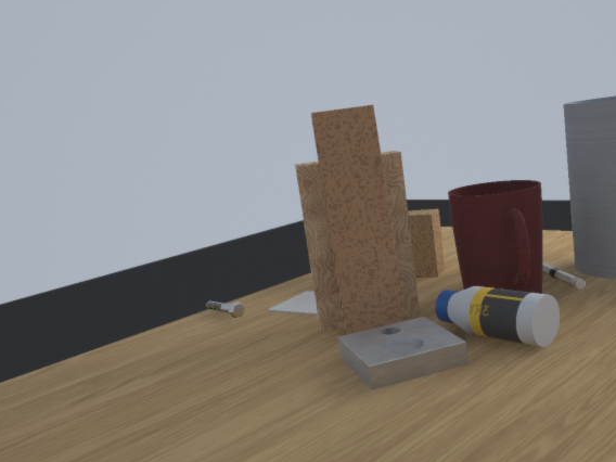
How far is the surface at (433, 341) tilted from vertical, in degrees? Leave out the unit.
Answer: 90
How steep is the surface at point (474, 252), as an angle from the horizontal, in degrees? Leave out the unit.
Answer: 86
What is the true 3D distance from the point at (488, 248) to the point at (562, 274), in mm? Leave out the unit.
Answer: 113
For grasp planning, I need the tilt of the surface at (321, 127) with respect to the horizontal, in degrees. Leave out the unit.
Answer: 79
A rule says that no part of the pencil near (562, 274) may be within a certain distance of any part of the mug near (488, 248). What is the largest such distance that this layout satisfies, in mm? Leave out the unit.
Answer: 25
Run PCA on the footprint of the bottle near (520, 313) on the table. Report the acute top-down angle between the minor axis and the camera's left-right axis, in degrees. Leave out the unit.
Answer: 39
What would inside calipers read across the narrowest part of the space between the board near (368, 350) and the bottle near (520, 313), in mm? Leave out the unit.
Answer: 13
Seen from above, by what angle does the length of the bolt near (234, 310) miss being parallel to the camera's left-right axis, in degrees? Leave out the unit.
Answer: 47
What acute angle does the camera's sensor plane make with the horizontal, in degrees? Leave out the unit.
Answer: 80
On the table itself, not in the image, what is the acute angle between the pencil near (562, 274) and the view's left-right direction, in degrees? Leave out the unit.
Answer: 83
